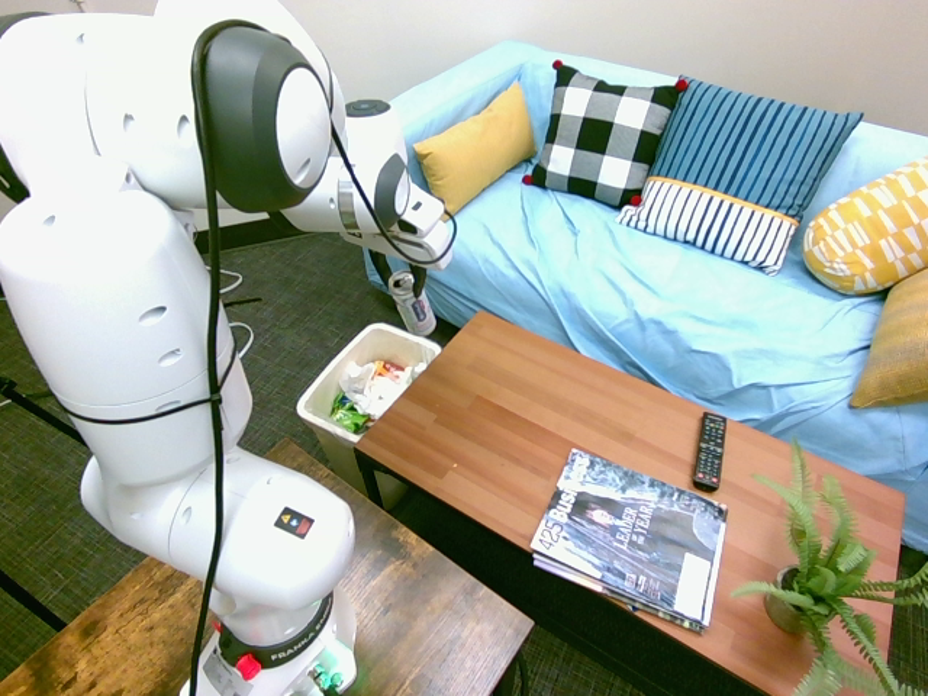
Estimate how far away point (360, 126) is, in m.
0.73
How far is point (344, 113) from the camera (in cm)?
51.4
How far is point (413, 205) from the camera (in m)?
0.84
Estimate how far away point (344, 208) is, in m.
0.72
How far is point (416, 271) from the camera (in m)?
0.95
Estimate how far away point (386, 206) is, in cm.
71.9
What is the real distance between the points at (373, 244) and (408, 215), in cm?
12.5
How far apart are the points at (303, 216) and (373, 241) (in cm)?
20.7
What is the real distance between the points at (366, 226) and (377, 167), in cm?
7.5
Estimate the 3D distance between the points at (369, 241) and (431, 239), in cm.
13.7
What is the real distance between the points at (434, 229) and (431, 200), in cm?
4.3
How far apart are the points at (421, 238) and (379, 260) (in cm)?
14.8
